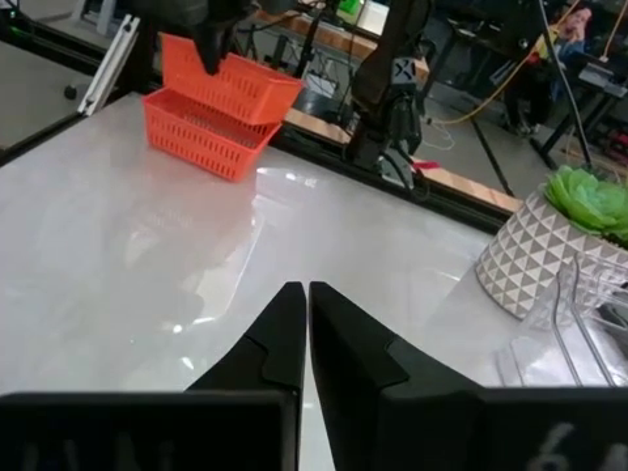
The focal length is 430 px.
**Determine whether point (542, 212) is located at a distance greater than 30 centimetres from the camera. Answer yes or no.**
Yes.

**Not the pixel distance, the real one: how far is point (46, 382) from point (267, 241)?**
I'd say 24.6 centimetres.

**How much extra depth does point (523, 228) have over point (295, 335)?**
by 41.2 centimetres

